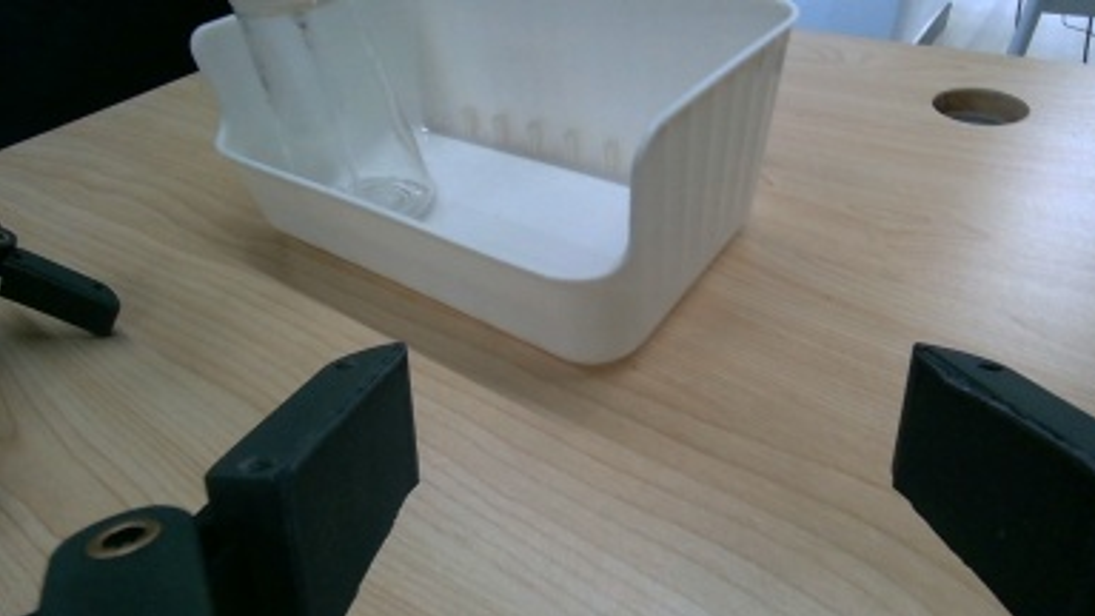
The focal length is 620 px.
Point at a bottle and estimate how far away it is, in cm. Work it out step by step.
Pixel: (352, 149)
Endpoints: (277, 127), (389, 83)
Apparent size = sqrt((389 - 277)**2 + (127 - 83)**2) = 120 px
Actual size ~ 5.1 cm
Distance from the camera = focal length * actual size / apparent size = 620 * 5.1 / 120 = 26.4 cm
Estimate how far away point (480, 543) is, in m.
0.184
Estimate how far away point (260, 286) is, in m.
0.284
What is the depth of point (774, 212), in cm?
29.3
